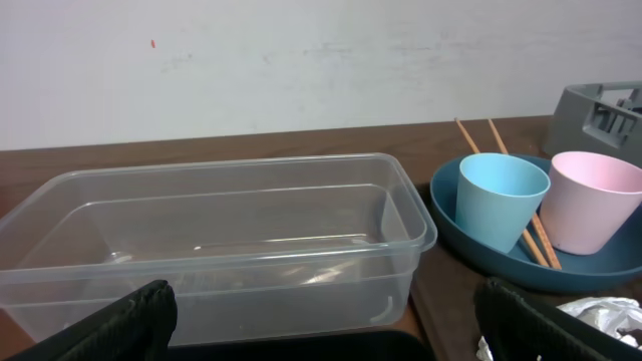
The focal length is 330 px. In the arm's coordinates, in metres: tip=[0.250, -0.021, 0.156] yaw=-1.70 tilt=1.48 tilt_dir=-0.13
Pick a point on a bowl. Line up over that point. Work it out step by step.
Bowl: at (569, 279)
Going straight down, the gripper lands: below the image
Offset right in the image ≈ 0.194 m
Offset up in the image ≈ 0.114 m
Image right, in the arm's axes = (cos(yaw), sin(yaw)) = (cos(-1.70), sin(-1.70)) = (-0.129, -0.992)
Image up, in the arm's axes = (-sin(yaw), cos(yaw)) = (0.992, -0.129)
Move = offset right × image right + offset up × image up = 0.194 × (-0.129, -0.992) + 0.114 × (0.992, -0.129) = (0.088, -0.207) m
Goal = tip + move = (0.250, -0.021) + (0.088, -0.207) = (0.338, -0.228) m
Distance to move = √(0.088² + (-0.207)²) = 0.225 m
Lined up before moving (within 0.02 m)? 0.225 ≥ 0.02, so no
